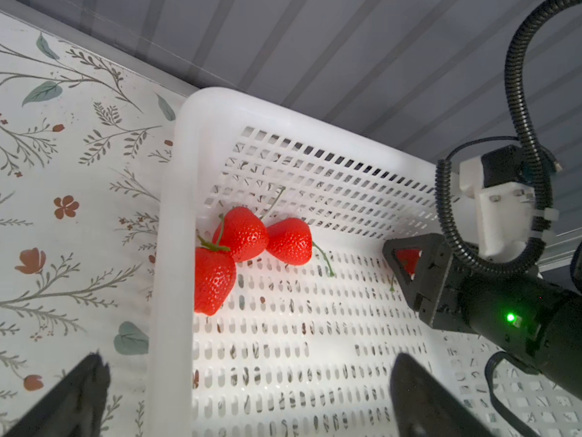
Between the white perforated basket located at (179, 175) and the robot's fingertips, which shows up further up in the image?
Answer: the white perforated basket located at (179, 175)
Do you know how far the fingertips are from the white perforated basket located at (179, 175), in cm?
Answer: 9.2
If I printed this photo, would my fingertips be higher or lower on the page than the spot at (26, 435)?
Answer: higher
